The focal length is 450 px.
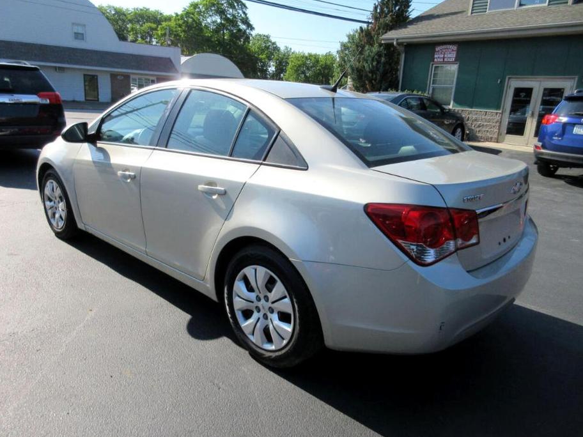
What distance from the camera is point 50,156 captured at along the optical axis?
14.1ft

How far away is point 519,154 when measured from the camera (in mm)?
12738

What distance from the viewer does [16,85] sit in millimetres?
7413

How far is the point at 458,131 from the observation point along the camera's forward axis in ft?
46.6

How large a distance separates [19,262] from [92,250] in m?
0.61

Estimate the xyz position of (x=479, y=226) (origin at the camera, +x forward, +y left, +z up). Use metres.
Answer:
(2.19, -0.92, -0.04)

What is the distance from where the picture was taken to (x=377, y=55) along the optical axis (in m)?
19.7

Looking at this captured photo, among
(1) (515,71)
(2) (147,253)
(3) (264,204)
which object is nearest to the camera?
(3) (264,204)

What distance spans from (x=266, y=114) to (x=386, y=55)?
1886 cm

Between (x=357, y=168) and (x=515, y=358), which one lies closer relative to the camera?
(x=357, y=168)

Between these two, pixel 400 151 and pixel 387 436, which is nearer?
pixel 387 436

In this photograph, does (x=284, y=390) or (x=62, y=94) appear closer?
(x=284, y=390)

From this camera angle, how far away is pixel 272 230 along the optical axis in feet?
7.67

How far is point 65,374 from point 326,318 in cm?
152

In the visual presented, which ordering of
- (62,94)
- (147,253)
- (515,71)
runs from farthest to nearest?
(62,94), (515,71), (147,253)

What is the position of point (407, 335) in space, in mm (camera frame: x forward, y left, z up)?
(2086, -538, -541)

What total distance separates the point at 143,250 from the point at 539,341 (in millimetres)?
2842

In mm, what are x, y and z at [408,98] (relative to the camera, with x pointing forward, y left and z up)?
(11533, -2995, 3092)

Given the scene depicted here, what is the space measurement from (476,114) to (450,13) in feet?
15.3

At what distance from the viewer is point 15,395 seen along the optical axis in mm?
2334

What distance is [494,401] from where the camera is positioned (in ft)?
7.91

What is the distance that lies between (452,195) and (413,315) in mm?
583

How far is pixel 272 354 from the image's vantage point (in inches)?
100
